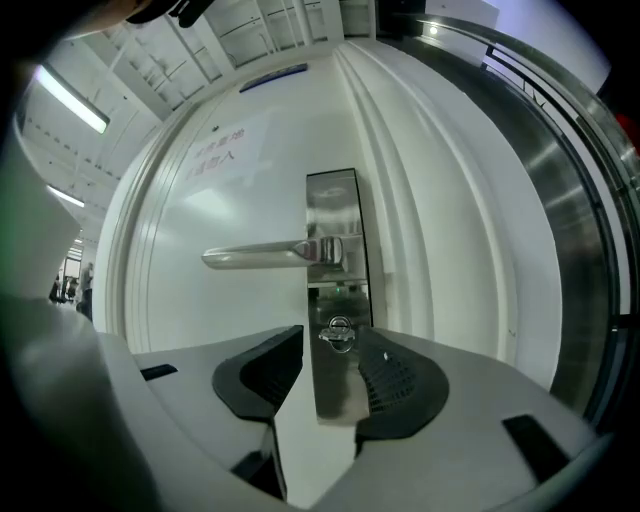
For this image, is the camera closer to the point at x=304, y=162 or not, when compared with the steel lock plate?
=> No
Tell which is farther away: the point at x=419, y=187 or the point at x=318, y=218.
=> The point at x=318, y=218
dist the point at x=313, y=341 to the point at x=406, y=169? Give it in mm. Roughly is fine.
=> ~209 mm
